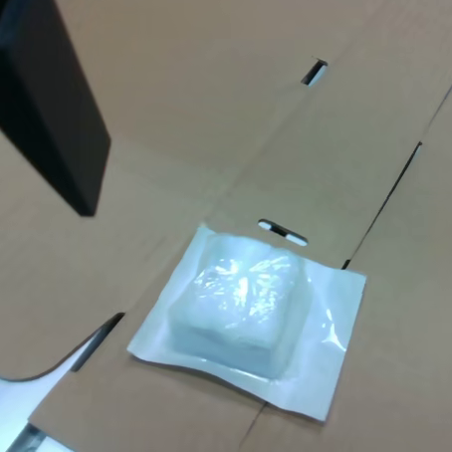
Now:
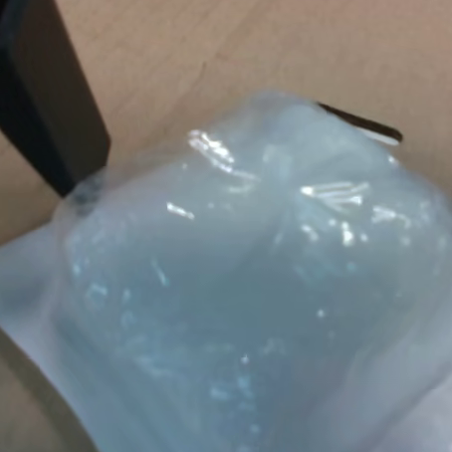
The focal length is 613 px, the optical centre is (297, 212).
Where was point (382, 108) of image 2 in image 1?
[302, 226]
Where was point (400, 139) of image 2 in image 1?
[307, 243]
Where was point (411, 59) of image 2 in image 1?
[322, 199]
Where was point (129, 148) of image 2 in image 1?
[183, 242]
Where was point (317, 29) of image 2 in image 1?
[278, 179]
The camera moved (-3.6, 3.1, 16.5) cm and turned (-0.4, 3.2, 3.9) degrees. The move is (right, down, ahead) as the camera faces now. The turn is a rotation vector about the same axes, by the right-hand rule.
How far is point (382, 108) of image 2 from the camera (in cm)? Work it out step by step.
Match in image 1: (302, 226)
Lens distortion: small
Corrected for the turn = (302, 226) rotated by (0.4, -3.2, -3.9) degrees = (269, 223)
Disparity in y = 223 - 108 = 115 px
Pixels from centre = 223 - 212 = 11 px
Depth = (focal length · move down - pixels from centre · move ahead) / disparity = (613 · 3.1 - 11 · 16.5) / 115 = (1900.3 - 181.5) / 115 = 1718.8 / 115 = 14.9 cm
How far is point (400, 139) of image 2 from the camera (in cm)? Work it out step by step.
Match in image 1: (307, 243)
Lens distortion: small
Corrected for the turn = (307, 243) rotated by (0.4, -3.2, -3.9) degrees = (275, 239)
Disparity in x = 275 - 400 = -125 px
Pixels from centre = 275 - 297 = -22 px
Depth = (focal length · move right - pixels from centre · move ahead) / disparity = (613 · (-3.6) - (-22) · 16.5) / (-125) = (-2206.8 - (-363)) / (-125) = -1843.8 / (-125) = 14.8 cm
